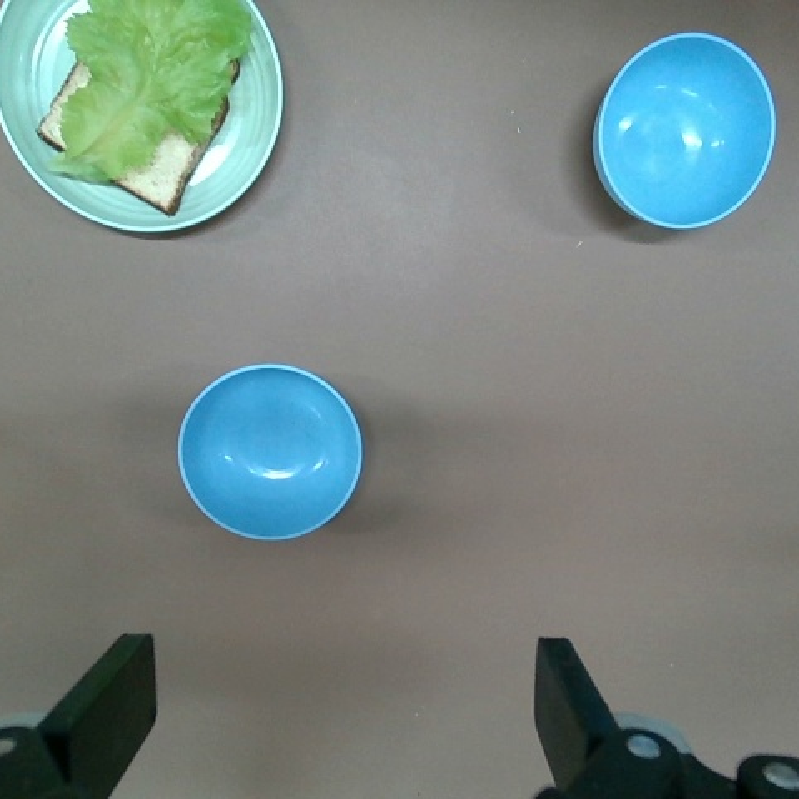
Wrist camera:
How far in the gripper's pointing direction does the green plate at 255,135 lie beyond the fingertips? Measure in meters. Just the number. 0.336
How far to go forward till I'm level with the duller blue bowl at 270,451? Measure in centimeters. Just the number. 36.1
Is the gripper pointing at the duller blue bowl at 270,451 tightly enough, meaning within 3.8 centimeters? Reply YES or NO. NO
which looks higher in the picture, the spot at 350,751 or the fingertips the fingertips
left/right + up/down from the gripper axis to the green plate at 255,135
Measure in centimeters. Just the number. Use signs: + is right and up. (-9.0, 23.6)
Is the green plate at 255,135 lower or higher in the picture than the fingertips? higher
